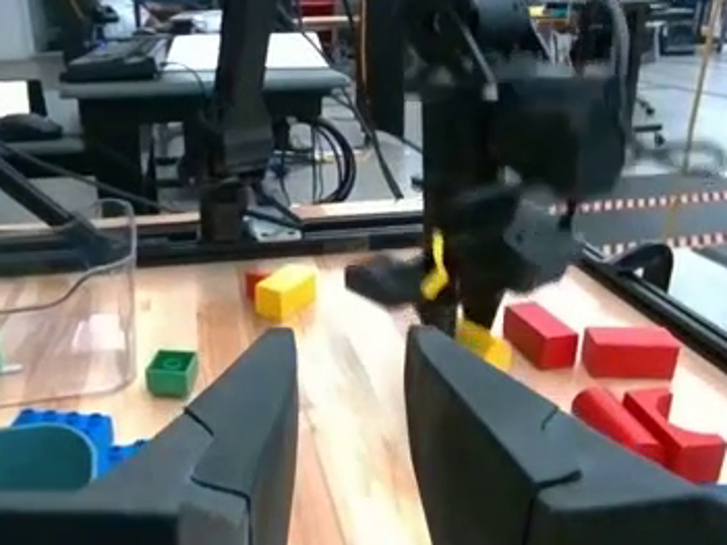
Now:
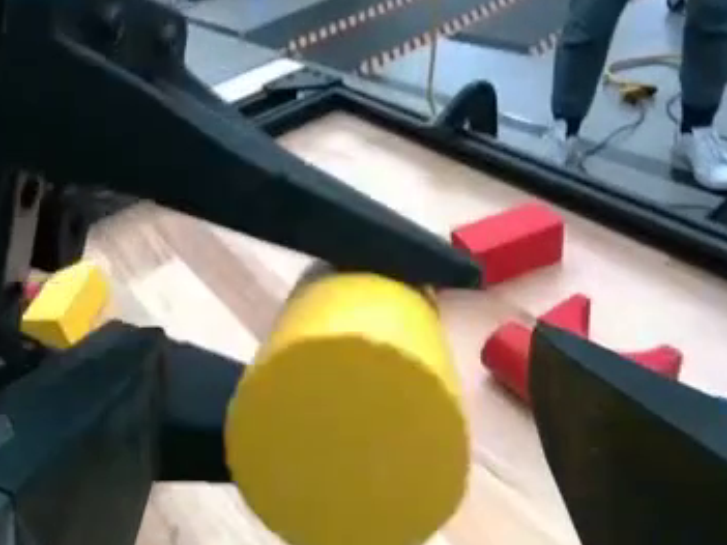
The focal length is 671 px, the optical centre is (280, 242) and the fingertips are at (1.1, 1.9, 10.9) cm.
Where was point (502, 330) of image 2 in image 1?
[588, 391]
